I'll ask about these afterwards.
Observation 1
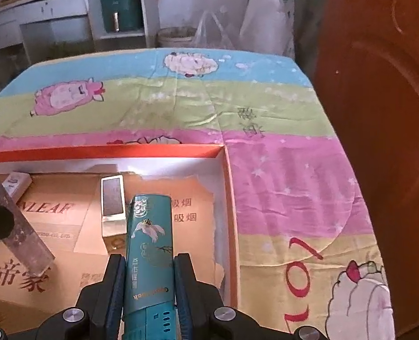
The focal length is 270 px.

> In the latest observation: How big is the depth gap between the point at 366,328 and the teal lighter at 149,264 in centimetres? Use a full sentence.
Along the viewing axis, the point at 366,328 lies beyond the teal lighter at 149,264 by 3.7 cm.
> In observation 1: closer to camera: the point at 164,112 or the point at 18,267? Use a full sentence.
Between the point at 164,112 and the point at 18,267, the one that comes first in depth is the point at 18,267.
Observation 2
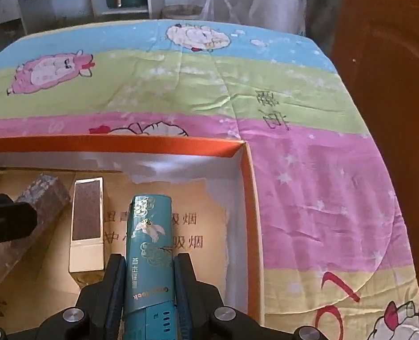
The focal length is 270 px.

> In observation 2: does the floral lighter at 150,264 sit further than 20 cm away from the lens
nope
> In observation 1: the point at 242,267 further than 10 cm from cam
yep
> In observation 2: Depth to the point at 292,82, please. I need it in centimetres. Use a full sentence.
From the lens, the point at 292,82 is about 28.5 cm away.
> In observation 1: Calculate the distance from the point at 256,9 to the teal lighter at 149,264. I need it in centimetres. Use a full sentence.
The Euclidean distance from the point at 256,9 to the teal lighter at 149,264 measures 135.2 cm.
